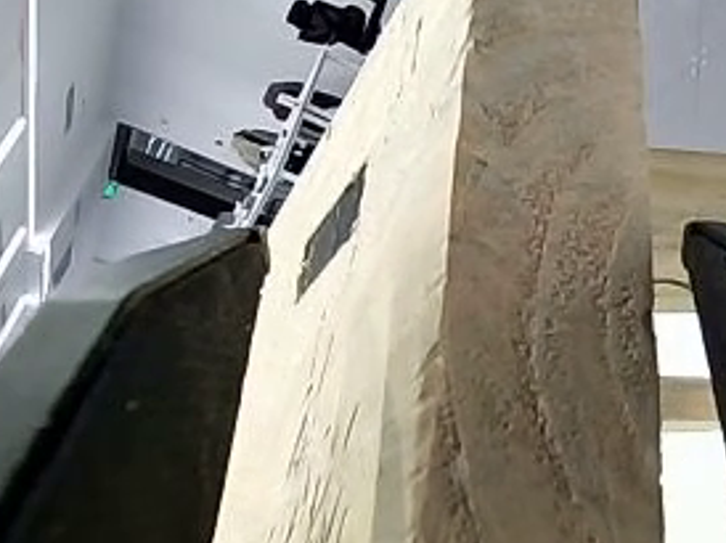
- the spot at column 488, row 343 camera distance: 8.3 cm.
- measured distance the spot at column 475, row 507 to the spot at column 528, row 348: 1.8 cm.
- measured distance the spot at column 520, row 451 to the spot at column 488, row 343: 1.1 cm.
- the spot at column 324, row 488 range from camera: 9.8 cm.
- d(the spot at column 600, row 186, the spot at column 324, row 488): 5.0 cm.
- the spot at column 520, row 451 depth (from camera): 7.9 cm.
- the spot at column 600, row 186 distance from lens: 9.8 cm.
